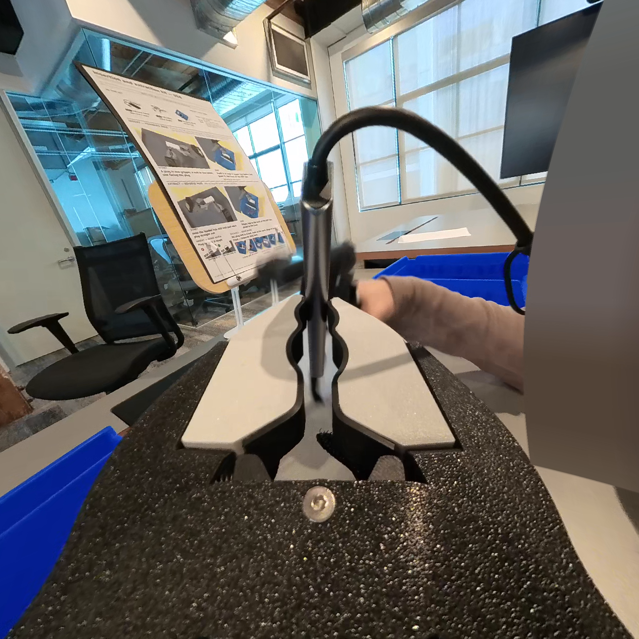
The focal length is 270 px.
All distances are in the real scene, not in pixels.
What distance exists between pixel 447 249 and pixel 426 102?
382.7 cm

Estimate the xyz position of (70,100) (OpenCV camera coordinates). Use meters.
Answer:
(-2.695, -2.364, 2.897)

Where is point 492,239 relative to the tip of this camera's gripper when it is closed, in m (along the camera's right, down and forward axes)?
(0.594, -0.263, 0.776)

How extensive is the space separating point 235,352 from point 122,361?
144.2cm

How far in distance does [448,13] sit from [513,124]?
2133 mm

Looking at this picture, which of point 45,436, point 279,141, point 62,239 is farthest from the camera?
point 279,141

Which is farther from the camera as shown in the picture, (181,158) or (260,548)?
(181,158)

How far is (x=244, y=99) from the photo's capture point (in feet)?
13.436

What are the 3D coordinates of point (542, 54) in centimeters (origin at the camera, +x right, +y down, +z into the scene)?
(163.2, -193.3, 195.7)

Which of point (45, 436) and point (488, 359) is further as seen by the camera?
point (45, 436)

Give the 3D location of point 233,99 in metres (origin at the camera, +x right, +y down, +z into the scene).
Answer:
(-1.298, -3.313, 4.028)

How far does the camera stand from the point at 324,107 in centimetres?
395.4

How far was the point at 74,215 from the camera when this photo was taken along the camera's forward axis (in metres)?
2.968

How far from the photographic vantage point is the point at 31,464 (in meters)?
0.394

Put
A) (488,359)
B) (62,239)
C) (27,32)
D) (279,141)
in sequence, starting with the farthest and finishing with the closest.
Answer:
(279,141)
(62,239)
(27,32)
(488,359)

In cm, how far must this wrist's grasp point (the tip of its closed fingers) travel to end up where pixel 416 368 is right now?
7.2

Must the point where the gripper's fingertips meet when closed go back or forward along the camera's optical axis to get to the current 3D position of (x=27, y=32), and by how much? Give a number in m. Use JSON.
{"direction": "forward", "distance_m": 2.083}

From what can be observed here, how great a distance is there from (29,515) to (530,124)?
10.537 feet

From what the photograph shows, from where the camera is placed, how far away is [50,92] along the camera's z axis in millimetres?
2571

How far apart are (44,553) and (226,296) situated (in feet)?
11.772

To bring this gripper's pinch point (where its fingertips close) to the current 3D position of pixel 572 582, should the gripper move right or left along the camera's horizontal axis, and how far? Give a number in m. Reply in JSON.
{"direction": "right", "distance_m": 0.041}

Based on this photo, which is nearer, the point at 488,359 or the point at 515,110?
the point at 488,359

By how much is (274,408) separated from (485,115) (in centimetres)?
457.7

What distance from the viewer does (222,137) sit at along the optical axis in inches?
25.91

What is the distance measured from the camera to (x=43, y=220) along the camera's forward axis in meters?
2.770

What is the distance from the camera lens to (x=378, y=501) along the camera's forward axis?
49mm

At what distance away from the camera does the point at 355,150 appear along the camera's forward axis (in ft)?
13.986
